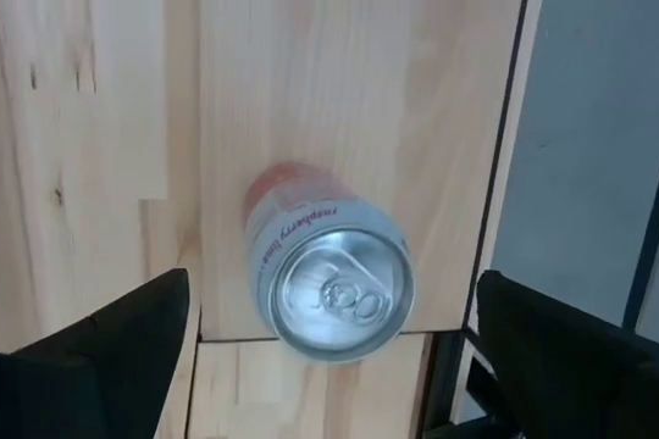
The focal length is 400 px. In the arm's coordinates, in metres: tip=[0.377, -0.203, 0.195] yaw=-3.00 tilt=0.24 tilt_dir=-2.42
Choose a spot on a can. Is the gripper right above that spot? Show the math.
Can: at (331, 272)
Going straight down, the gripper lands at: (299, 239)
Offset right in the picture ≈ 0.013 m
Offset up in the picture ≈ -0.014 m
Picture right, in the arm's axes = (cos(yaw), sin(yaw)) = (cos(-3.00), sin(-3.00)) = (-0.990, -0.141)
Picture up, in the arm's axes = (-sin(yaw), cos(yaw)) = (0.141, -0.990)
Move = offset right * picture right + offset up * picture up = 0.013 * (-0.990, -0.141) + (-0.014) * (0.141, -0.990) = (-0.015, 0.012) m
New position = tip + move = (0.377, -0.203) + (-0.015, 0.012) = (0.362, -0.191) m
Distance to move = sqrt((-0.015)^2 + 0.012^2) = 0.019 m
Lined up (within 0.02 m)? 0.019 < 0.02, so yes
